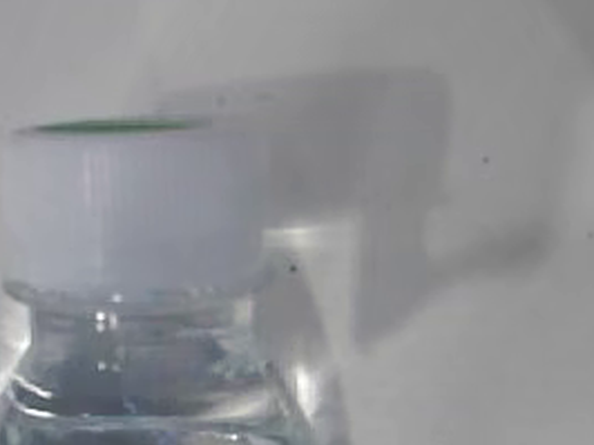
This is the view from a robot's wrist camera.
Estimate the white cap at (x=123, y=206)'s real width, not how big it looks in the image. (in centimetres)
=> 2.5 centimetres.
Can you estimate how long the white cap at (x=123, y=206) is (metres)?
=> 0.038 metres.
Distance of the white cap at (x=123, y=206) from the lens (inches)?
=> 6.3 inches.
